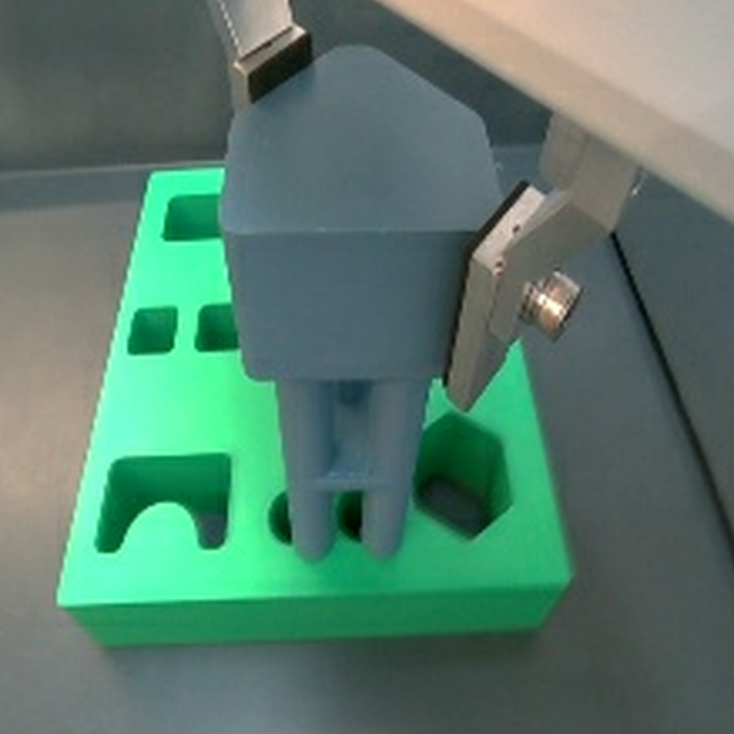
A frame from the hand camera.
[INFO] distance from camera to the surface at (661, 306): 36.1 centimeters
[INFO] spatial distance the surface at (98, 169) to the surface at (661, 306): 44.8 centimeters
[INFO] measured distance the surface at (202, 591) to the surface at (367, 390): 10.0 centimeters
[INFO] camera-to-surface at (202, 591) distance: 22.6 centimeters
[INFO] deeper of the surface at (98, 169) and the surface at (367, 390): the surface at (98, 169)
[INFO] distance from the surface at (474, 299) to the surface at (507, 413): 17.1 centimeters
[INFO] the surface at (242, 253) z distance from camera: 11.6 centimeters
